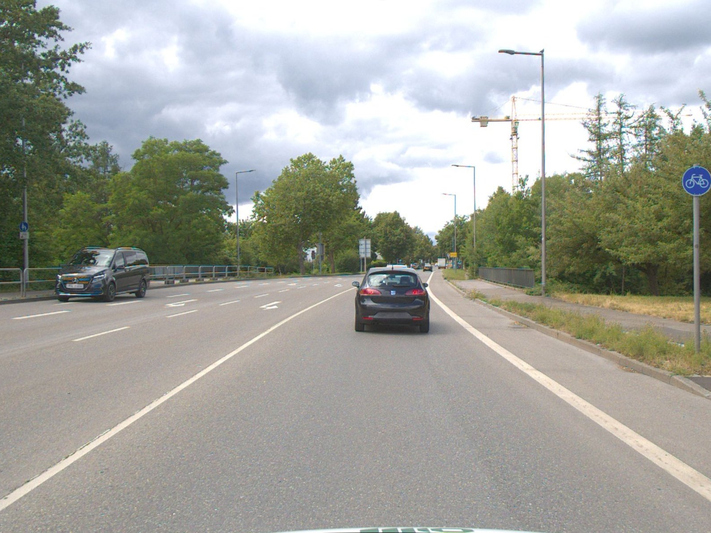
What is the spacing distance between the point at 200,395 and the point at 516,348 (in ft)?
22.4

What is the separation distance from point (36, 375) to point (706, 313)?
15.9 metres

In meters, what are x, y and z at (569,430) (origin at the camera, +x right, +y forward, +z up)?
(2.00, 6.66, -1.46)

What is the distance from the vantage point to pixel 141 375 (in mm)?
9480

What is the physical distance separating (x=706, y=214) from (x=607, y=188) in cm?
740

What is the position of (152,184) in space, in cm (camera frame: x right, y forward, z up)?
(-1712, 6119, 660)

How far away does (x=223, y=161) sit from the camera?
209 ft

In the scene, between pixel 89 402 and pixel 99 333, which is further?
pixel 99 333

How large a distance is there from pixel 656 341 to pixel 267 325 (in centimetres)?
907

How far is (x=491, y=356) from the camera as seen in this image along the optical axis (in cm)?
1159

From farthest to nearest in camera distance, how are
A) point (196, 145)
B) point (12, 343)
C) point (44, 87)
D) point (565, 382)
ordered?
point (196, 145) > point (44, 87) > point (12, 343) > point (565, 382)

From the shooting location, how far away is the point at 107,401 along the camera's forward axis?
25.8 feet

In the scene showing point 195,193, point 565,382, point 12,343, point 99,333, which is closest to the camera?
point 565,382

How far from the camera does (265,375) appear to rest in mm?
9625

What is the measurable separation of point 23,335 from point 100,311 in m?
6.21

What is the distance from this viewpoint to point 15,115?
28932 mm

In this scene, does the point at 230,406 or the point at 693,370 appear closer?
the point at 230,406

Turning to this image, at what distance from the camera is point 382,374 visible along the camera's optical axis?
9850 millimetres

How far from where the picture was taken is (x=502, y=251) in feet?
198

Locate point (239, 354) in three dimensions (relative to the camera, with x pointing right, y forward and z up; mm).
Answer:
(-1865, 11645, -1358)

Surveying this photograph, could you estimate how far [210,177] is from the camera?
58224 millimetres

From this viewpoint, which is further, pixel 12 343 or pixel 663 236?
pixel 663 236

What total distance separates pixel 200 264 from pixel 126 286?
30.8 metres
